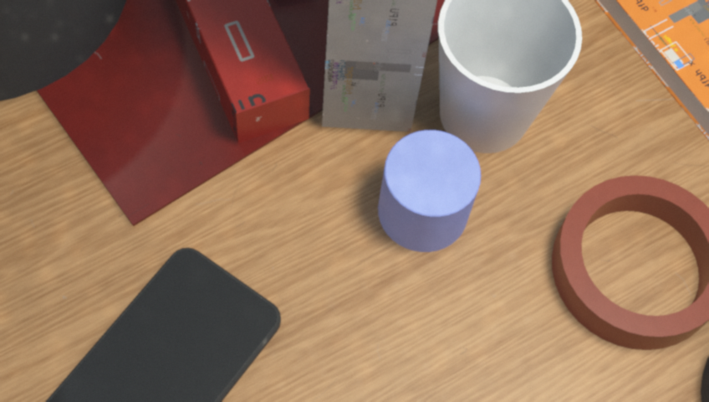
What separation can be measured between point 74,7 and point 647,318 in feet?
1.230

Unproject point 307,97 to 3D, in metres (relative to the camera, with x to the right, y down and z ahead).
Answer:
(-0.028, -0.062, 0.688)

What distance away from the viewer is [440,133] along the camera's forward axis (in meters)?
0.658

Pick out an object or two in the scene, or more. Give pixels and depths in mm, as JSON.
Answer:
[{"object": "cup", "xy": [505, 59], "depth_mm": 715}, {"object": "cylinder", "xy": [428, 190], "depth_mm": 642}]

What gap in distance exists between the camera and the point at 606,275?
68.2 cm

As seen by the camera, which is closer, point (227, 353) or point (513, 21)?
point (227, 353)

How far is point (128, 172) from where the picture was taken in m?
0.691

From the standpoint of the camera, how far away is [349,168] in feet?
2.307

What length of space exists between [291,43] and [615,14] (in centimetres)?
21.4

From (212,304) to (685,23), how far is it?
0.350 m

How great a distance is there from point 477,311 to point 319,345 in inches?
3.71

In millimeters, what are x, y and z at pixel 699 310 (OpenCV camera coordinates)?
(195, 62, 649)

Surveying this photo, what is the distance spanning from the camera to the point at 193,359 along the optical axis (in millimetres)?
638

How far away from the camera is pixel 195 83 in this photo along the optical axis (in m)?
0.720

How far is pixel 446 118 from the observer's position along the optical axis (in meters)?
0.702

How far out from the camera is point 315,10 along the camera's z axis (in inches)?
29.46

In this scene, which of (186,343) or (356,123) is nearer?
(186,343)
